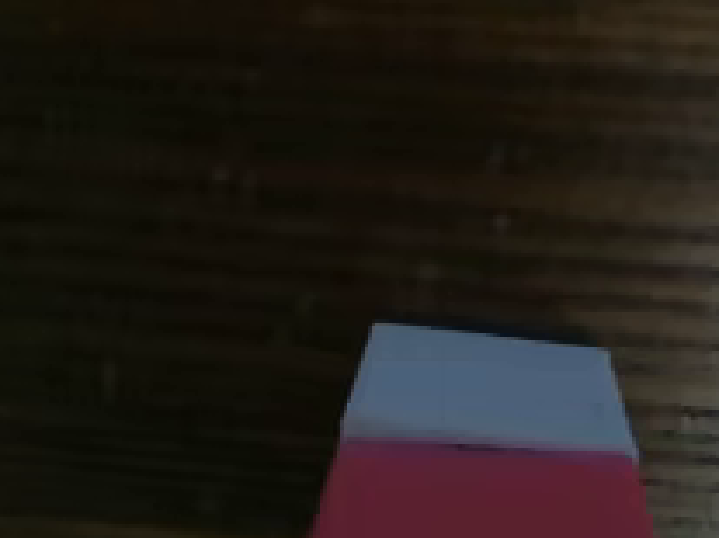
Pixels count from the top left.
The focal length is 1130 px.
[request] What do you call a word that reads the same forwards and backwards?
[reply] A word that reads the same in both directions is called a palindrome.
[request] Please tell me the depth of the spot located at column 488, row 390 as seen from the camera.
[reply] The spot located at column 488, row 390 appears at a camera distance of 0.106 m.
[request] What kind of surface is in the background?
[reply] It looks like a dark brown surface with streaky wood grain.
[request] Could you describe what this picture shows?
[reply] A dim, blurry close-up shows a blocky shape with a pale bluish-white part and a pinkish-red part against a dark, wood-grained surface.
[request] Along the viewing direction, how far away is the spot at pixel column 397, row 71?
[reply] The distance from the camera to the spot at pixel column 397, row 71 comes out to 0.114 m.
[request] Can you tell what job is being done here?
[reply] No clear task can be made out from this dim view.
